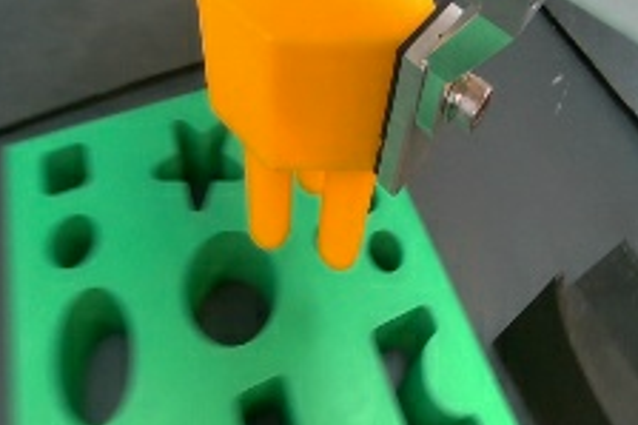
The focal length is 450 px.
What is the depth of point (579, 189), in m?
0.364
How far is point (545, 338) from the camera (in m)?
0.253
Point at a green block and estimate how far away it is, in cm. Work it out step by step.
Position in the image: (383, 409)
Edge pixels: (9, 316), (465, 316)
Apparent size = 465 - 9 = 456 px
Physical size ≈ 24.1 cm
Depth = focal length × physical size / apparent size = 450 × 24.1 / 456 = 23.8 cm
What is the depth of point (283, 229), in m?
0.182
